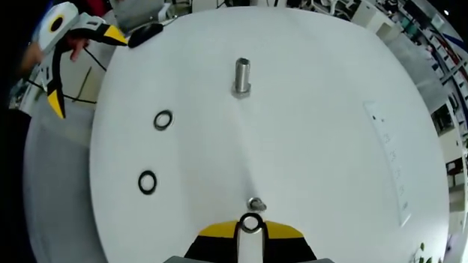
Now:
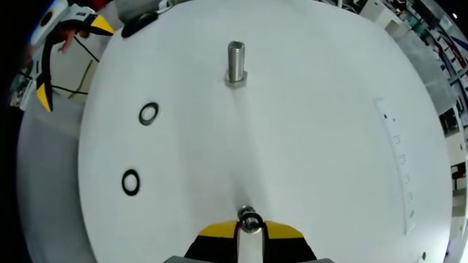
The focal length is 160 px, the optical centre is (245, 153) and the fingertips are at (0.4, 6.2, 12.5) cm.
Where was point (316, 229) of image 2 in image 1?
[314, 228]
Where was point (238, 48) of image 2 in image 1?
[245, 64]
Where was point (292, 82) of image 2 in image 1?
[290, 91]
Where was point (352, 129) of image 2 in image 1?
[344, 130]
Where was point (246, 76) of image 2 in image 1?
[250, 88]
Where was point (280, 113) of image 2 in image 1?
[280, 119]
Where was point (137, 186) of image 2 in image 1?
[153, 186]
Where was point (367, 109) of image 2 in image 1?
[357, 112]
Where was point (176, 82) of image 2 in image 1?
[187, 92]
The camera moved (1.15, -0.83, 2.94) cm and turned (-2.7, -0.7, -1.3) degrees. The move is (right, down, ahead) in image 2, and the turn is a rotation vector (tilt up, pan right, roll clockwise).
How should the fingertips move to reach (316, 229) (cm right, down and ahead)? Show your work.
Match in image 1: (314, 228)
Lens distortion: too large to triangulate
Depth by eye ~ 16.5 cm
Right of the camera ~ 8.7 cm
Down from the camera ~ 9.3 cm
Offset = (right, down, depth) - fingertips = (8.7, 9.3, 16.5) - (0.4, 6.2, 12.5) = (8.3, 3.1, 4.0) cm
Between the fingers? no
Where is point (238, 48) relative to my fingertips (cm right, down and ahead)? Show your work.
Match in image 1: (245, 64)
Lens distortion: too large to triangulate
Depth by eye ~ 14.0 cm
Right of the camera ~ -0.7 cm
Down from the camera ~ -10.9 cm
Offset = (right, down, depth) - fingertips = (-0.7, -10.9, 14.0) - (0.4, 6.2, 12.5) = (-1.1, -17.1, 1.5) cm
Between the fingers? no
